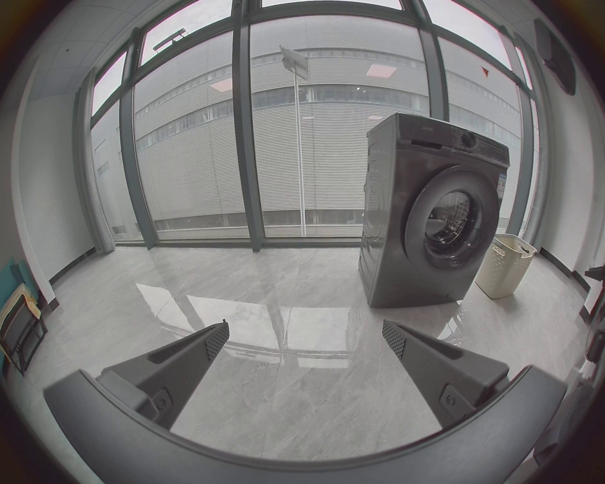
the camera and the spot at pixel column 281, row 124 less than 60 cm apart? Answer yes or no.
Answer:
no
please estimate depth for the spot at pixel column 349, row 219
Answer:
133.3 cm.
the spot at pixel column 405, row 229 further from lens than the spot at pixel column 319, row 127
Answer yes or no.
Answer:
no
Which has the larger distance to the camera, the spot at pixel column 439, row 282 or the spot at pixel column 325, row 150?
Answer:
My answer is the spot at pixel column 325, row 150.
